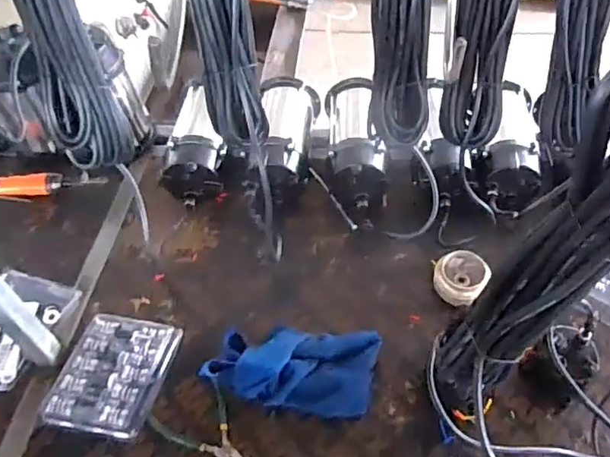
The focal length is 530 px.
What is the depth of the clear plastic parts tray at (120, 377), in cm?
79.8
